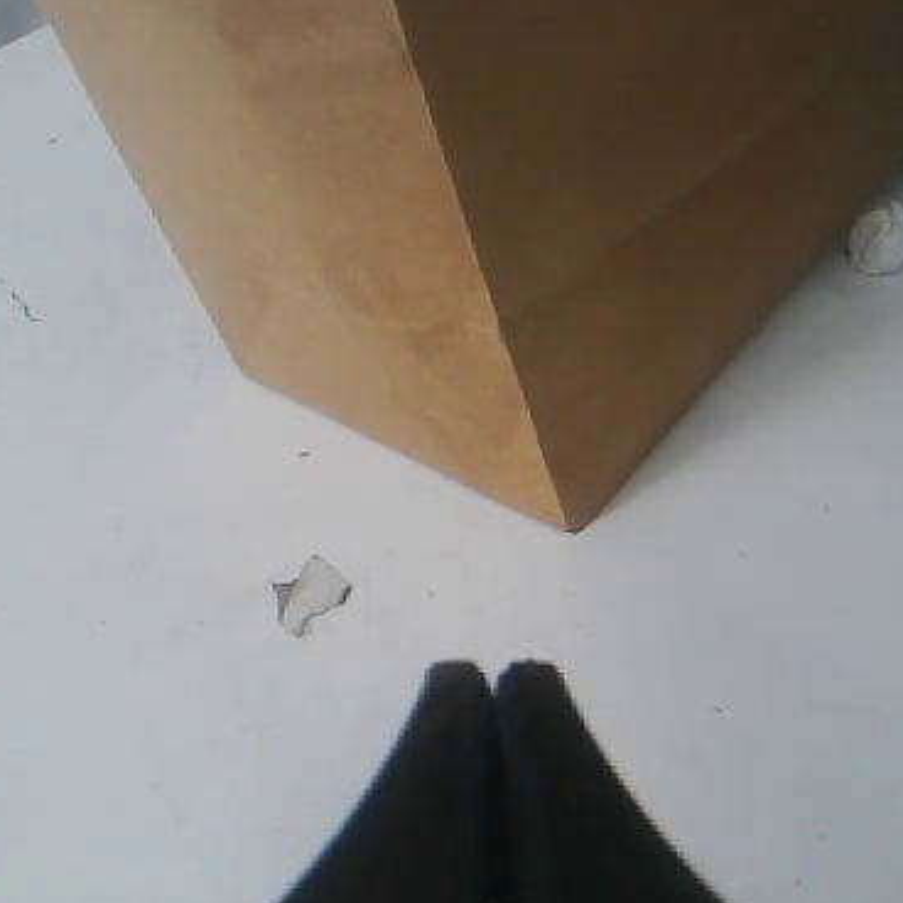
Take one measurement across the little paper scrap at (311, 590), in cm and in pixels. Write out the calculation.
Actual span ~ 2.0 cm
Endpoints: (277, 616), (338, 571)
Apparent span = sqrt((338 - 277)**2 + (616 - 571)**2) = 76 px
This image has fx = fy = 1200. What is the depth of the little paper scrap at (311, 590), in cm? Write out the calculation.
Distance from the camera = focal length * actual span / apparent span = 1200 * 2.0 / 76 = 31.6 cm
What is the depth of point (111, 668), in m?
0.32
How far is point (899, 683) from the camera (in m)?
0.26
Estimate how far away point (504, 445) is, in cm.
30.5
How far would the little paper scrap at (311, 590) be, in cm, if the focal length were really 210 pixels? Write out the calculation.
Distance from the camera = focal length * actual span / apparent span = 210 * 2.0 / 76 = 5.5 cm
